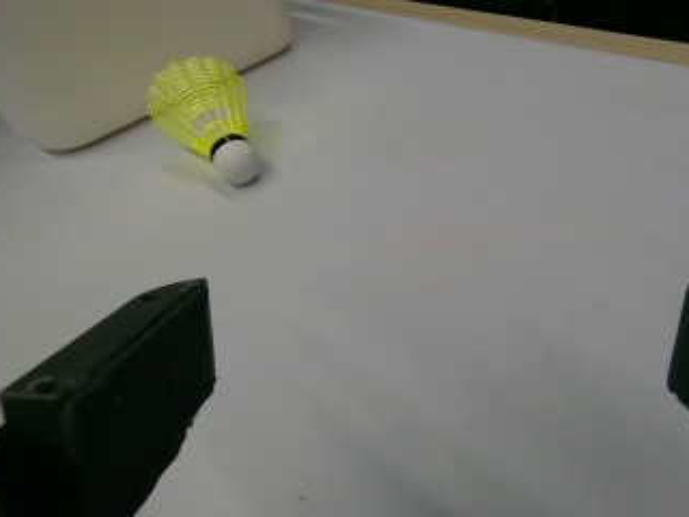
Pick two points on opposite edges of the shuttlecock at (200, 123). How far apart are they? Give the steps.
Real size ≈ 5.1 cm
Opposite edges: (166, 131), (244, 115)
Apparent size = √((244 − 166)² + (131 − 115)²) = 80 px
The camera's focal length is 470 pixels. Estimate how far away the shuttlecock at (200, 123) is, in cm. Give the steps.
Distance from the camera = focal length × real size / apparent size = 470 × 5.1 / 80 = 30.0 cm
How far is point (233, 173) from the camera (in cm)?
28.1
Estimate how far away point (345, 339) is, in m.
0.20
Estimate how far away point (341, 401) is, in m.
0.18
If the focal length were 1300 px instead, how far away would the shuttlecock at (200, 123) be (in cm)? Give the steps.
Distance from the camera = focal length × real size / apparent size = 1300 × 5.1 / 80 = 82.9 cm
